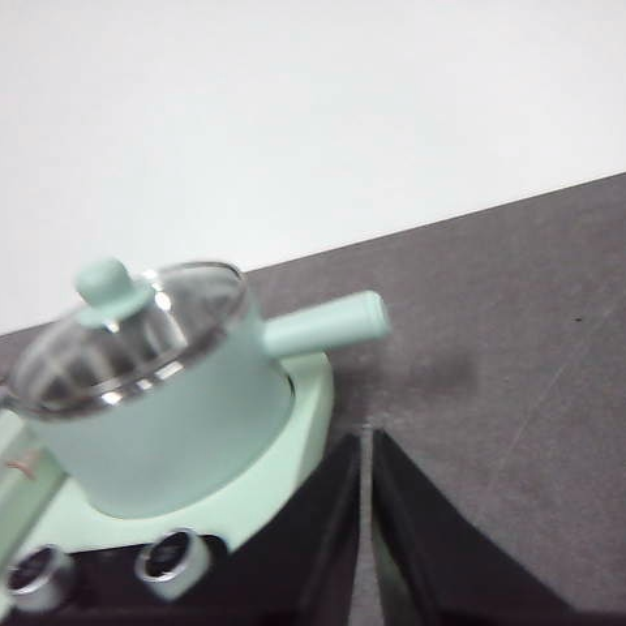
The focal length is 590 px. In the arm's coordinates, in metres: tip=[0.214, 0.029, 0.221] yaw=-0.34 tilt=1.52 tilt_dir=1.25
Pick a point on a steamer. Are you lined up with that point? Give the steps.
Steamer: at (163, 417)
Spot straight below the gripper: below the picture
Gap right in the picture: about -0.146 m
Gap up in the picture: about 0.175 m
Picture right, in the arm's axes = (cos(yaw), sin(yaw)) = (cos(-0.34), sin(-0.34)) = (0.943, -0.333)
Picture up, in the arm's axes = (-sin(yaw), cos(yaw)) = (0.333, 0.943)
Move = gap right * picture right + gap up * picture up = -0.146 * (0.943, -0.333) + 0.175 * (0.333, 0.943) = (-0.079, 0.214) m
New position = tip + move = (0.214, 0.029) + (-0.079, 0.214) = (0.135, 0.243) m
Distance to move = sqrt((-0.079)^2 + 0.214^2) = 0.228 m
Lined up (within 0.02 m)? 0.228 >= 0.02, so no
